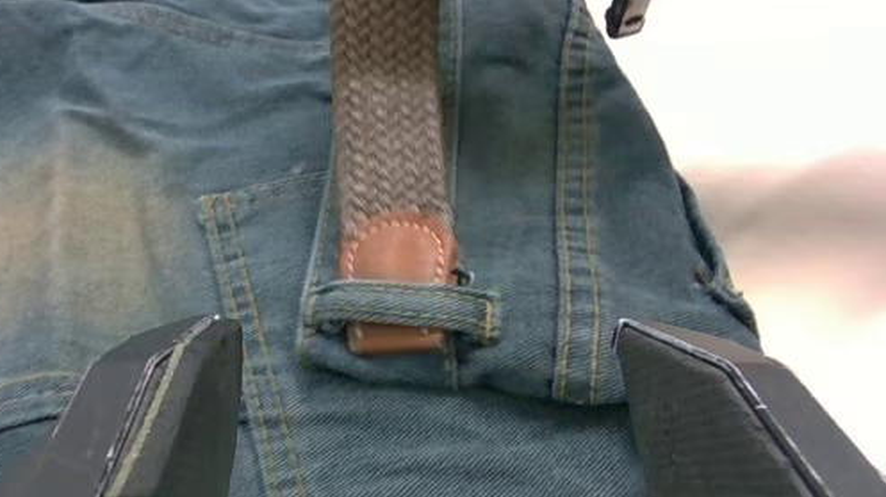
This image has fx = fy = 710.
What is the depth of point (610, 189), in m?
0.23
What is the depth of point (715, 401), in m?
0.07
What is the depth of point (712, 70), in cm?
30.6
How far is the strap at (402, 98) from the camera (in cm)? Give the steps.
Real span ~ 3.1 cm
Edge pixels: (335, 101), (440, 97)
Apparent span = sqrt((440 - 335)**2 + (101 - 97)**2) = 105 px
Depth = focal length * real span / apparent span = 710 * 3.1 / 105 = 21.0 cm
